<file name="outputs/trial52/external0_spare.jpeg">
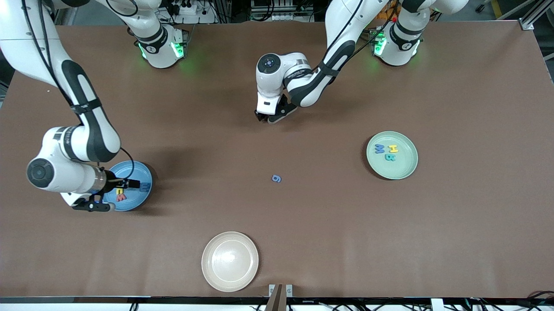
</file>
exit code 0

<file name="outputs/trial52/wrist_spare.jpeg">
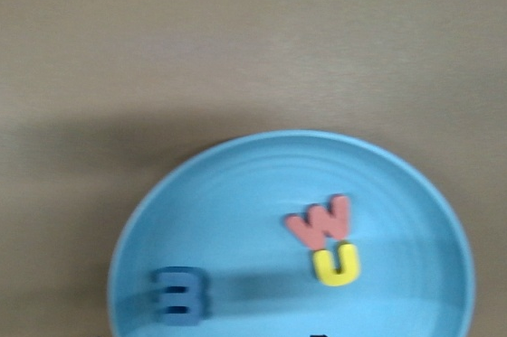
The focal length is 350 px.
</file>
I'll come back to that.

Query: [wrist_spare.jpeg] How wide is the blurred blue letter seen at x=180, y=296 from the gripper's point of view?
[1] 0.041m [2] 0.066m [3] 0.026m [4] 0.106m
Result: [3]
